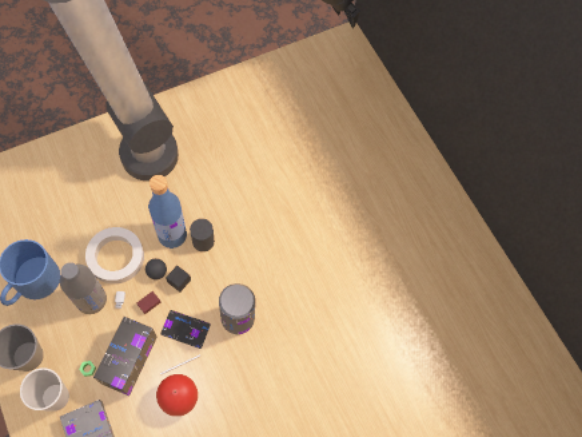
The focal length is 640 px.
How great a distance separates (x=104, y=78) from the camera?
3.461ft

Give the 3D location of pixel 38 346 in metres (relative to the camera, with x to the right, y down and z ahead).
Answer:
(-0.460, 0.233, 1.131)

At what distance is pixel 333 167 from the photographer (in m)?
1.403

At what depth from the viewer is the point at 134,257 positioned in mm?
1263

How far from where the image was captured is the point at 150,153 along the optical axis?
1.305 m

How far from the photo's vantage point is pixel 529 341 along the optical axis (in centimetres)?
127.2

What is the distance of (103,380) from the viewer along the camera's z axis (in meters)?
1.113

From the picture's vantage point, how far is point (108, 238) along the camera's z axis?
4.213 feet

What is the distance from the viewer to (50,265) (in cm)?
119.2

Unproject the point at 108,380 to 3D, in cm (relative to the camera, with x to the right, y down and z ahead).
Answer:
(-32.5, 28.8, 111.4)

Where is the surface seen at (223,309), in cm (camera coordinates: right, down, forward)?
(-12.1, 16.2, 113.1)

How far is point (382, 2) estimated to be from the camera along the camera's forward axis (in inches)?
55.88
